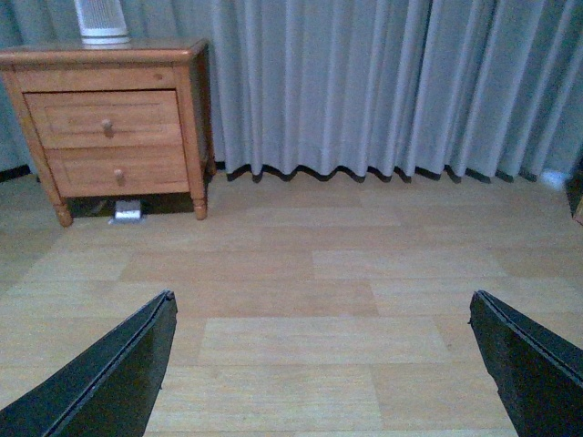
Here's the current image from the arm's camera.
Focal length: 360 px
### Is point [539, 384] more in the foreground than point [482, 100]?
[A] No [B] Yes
B

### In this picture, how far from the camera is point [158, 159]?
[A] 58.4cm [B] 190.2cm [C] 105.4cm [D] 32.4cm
C

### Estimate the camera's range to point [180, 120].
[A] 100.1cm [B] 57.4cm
A

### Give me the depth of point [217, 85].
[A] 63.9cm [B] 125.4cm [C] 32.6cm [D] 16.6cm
B

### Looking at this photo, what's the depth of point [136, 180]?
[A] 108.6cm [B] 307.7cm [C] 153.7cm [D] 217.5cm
A

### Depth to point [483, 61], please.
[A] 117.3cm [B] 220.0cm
A

